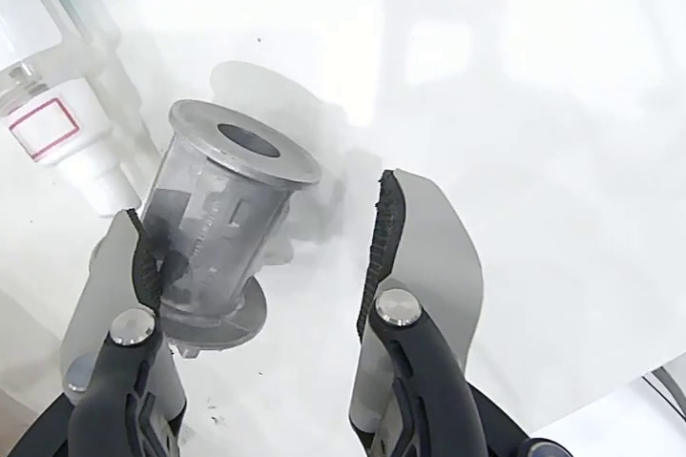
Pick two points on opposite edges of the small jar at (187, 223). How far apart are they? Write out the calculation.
True size ≈ 3.2 cm
Edges: (144, 207), (266, 254)
Size in pixels = √((266 - 144)² + (254 - 207)²) = 131 px
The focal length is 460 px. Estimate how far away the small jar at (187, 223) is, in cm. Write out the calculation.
Distance = focal length · true size / size in pixels = 460 · 3.2 / 131 = 11.2 cm
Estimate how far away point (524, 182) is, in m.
0.142
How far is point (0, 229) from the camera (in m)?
0.191
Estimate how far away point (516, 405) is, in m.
0.182
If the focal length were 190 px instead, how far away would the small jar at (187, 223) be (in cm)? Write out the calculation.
Distance = focal length · true size / size in pixels = 190 · 3.2 / 131 = 4.6 cm
